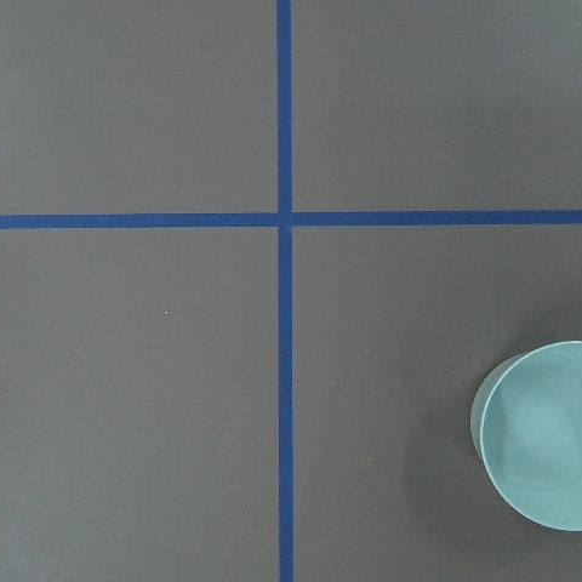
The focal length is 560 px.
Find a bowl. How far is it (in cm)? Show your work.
Position in the image: (552, 434)
Opposite edges: (539, 347), (539, 524)
Size in pixels = 524 − 347 = 177 px
True size ≈ 11.9 cm
Distance from the camera = focal length × true size ÷ size in pixels = 560 × 11.9 ÷ 177 = 37.6 cm
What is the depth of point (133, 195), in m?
0.413
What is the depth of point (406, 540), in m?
0.405
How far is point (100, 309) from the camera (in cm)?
41.3
